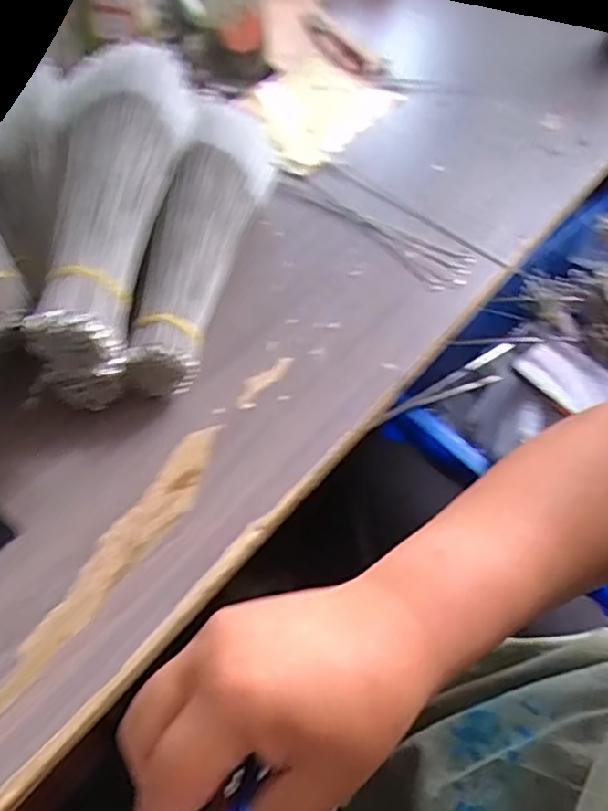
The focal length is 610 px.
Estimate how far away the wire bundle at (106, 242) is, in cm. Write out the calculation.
Edges: (146, 43), (53, 391)
Real span ≈ 23.8 cm
Span in pixels = √((146 − 53)² + (391 − 43)²) = 360 px
Distance = focal length × real span ÷ span in pixels = 610 × 23.8 ÷ 360 = 40.3 cm
